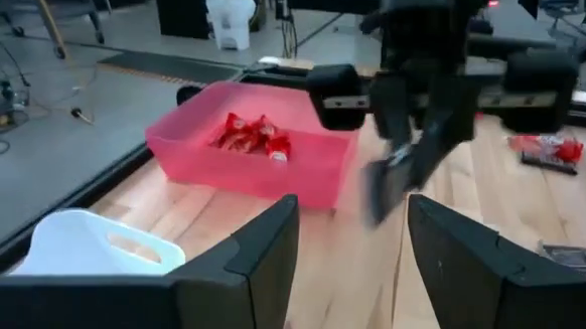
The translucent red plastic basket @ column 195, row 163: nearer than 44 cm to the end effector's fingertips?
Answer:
yes
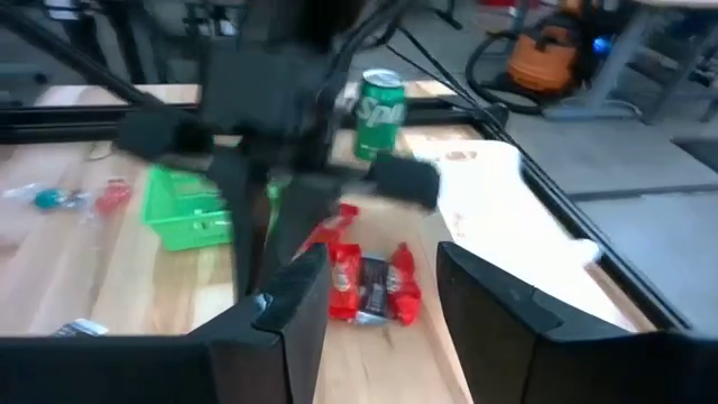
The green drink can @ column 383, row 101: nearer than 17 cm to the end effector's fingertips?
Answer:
no
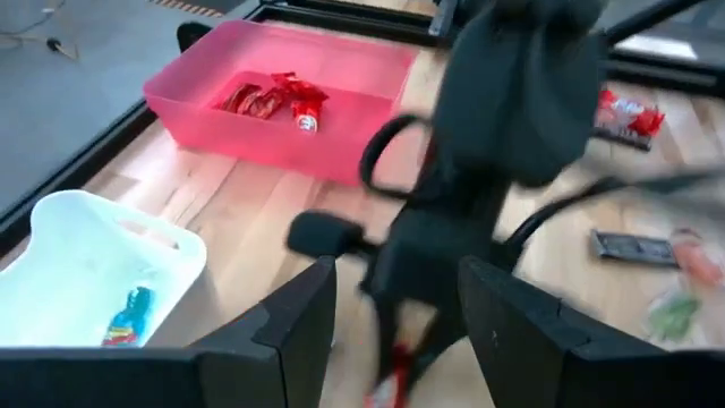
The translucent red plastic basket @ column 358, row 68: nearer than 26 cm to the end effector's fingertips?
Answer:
no
